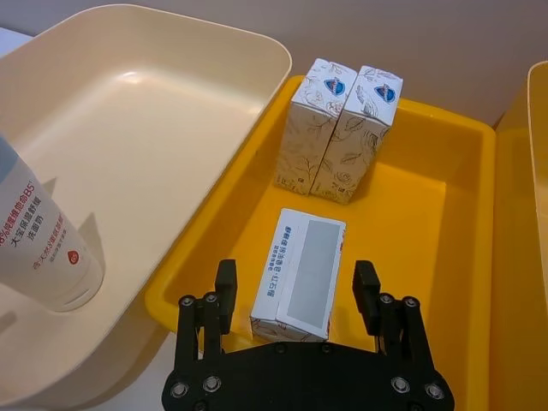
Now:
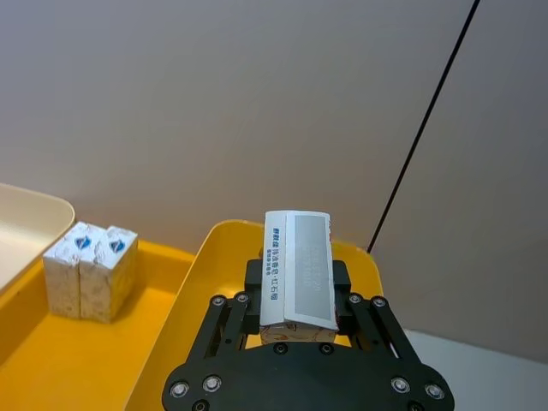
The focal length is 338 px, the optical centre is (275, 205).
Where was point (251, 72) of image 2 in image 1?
out of view
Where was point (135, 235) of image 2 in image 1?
[400, 80]
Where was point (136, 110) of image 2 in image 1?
out of view
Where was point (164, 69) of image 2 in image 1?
out of view
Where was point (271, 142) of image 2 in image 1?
out of view
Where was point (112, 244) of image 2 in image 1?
[378, 90]
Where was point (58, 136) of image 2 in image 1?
out of view
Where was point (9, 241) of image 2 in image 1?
[202, 96]
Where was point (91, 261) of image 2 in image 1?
[360, 112]
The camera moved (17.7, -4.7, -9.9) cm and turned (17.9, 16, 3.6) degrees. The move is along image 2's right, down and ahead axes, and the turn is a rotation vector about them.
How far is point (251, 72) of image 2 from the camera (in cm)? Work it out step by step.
In image 1: out of view, so can't triangulate
Depth ≈ 32.4 cm
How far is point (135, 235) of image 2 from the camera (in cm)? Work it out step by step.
In image 1: (400, 80)
Lens distortion: small
With the camera's turn undone = (400, 80) rotated by (-17.9, -16, -3.6) degrees = (292, 191)
Shift in x = 292 - 135 = 157 px
Pixels from centre = 292 - 275 = 17 px
Depth = (focal length * move right - pixels from centre * move ahead) / shift = (338 * 17.7 - 17 * (-9.9)) / 157 = (5982.6 - (-168.3)) / 157 = 6150.9 / 157 = 39.2 cm
